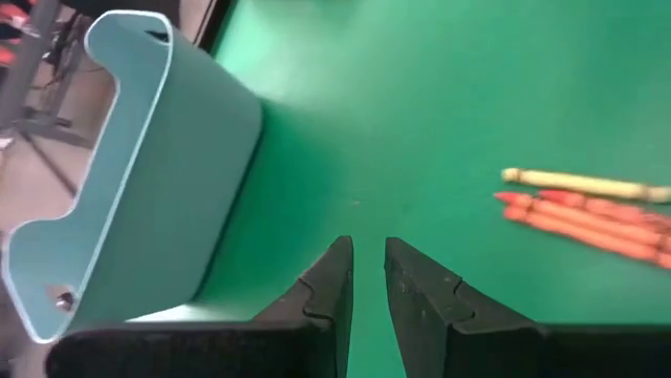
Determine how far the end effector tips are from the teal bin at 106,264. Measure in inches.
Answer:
9.2 in
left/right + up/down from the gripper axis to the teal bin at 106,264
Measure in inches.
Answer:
7.2 in left / 3.2 in down
